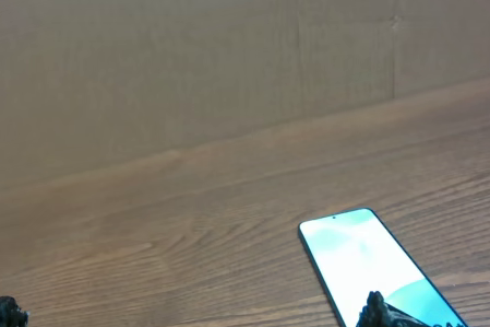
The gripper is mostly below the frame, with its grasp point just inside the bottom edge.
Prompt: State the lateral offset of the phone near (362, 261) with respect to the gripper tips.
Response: right 14.3 centimeters

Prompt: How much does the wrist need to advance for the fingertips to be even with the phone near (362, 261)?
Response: 17.3 centimeters

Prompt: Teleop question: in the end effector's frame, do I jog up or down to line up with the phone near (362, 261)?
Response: down

